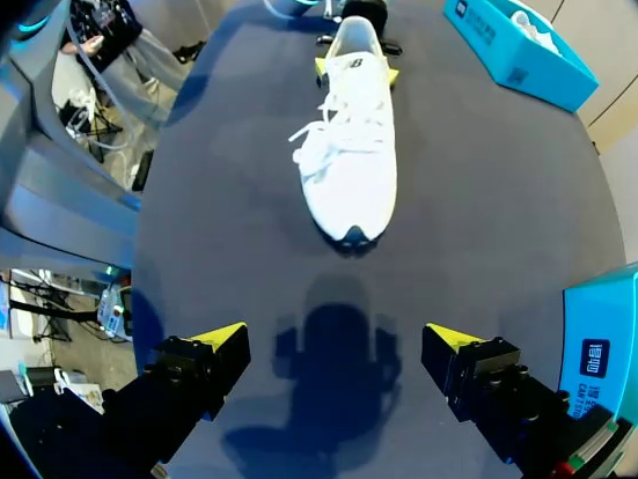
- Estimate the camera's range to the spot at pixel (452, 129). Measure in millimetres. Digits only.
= 295
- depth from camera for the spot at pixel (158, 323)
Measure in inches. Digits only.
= 10.4
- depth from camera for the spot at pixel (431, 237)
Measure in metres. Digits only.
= 0.261
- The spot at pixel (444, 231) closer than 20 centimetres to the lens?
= nope
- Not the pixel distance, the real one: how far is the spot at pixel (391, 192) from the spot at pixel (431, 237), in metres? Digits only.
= 0.082
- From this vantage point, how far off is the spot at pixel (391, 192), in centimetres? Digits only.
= 22.5
